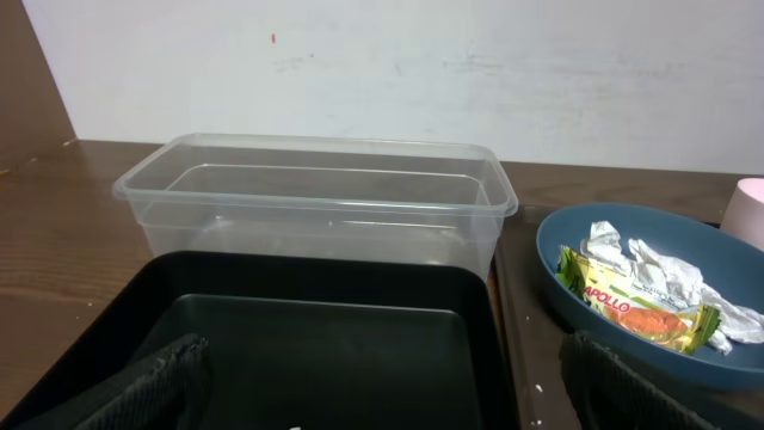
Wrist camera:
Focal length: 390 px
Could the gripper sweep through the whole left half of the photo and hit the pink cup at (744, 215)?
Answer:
no
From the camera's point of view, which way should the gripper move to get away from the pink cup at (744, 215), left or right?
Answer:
left
